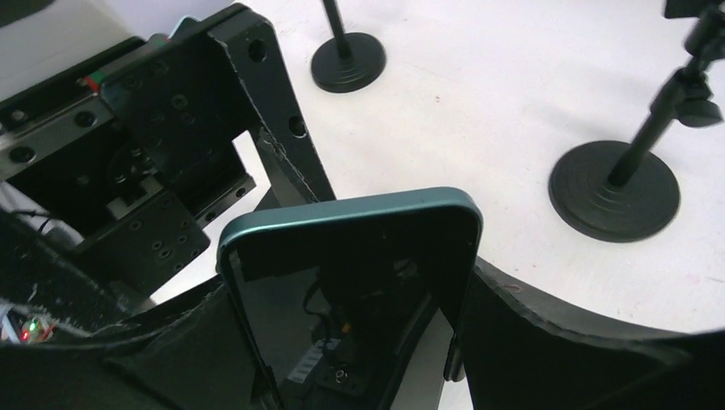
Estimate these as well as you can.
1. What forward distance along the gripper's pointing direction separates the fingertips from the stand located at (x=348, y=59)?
approx. 0.420 meters
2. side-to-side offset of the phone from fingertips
left: 0.004 meters
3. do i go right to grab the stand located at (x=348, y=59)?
no
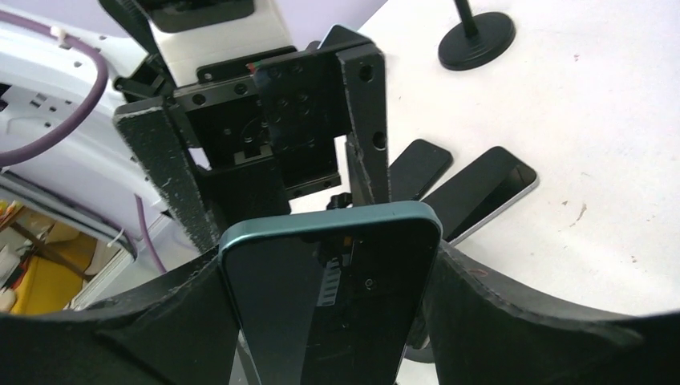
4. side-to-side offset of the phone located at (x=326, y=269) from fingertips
left: 0.003 meters
